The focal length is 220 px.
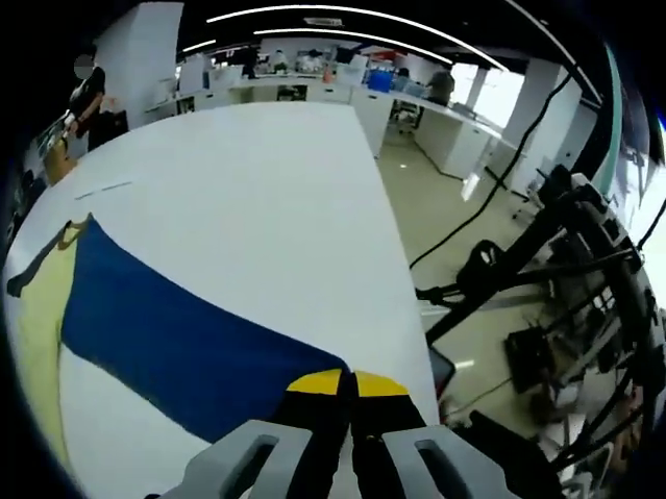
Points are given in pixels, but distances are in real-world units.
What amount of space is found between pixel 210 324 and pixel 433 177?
2.460m

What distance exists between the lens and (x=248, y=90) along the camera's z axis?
199.7 cm

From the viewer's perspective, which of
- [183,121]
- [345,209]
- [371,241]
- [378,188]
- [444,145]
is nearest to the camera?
[371,241]

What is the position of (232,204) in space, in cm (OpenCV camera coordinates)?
(-11.4, -5.3, 23.1)

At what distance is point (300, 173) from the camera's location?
0.959 feet

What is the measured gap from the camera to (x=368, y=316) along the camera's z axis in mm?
157

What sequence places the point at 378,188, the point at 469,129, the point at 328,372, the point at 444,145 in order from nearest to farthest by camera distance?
the point at 328,372 < the point at 378,188 < the point at 469,129 < the point at 444,145

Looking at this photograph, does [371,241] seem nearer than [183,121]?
Yes

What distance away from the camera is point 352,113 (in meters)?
0.636

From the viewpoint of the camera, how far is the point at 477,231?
5.177ft

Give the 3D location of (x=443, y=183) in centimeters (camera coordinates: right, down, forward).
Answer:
(115.8, -72.0, 207.2)

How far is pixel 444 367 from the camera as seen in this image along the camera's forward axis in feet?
2.384

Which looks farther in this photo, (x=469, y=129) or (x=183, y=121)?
(x=469, y=129)

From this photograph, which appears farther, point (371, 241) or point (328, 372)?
point (371, 241)

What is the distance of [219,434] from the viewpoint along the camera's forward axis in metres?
0.080

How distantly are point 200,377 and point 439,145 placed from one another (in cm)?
287.2

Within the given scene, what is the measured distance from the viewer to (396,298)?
0.170 meters

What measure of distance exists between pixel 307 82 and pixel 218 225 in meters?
2.139

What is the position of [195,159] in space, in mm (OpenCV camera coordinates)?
(-246, -165, 317)

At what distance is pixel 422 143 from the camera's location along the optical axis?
2608mm

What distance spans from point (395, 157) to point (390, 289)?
8.239ft

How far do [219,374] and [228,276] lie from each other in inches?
3.19

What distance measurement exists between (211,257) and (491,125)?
15.775 ft
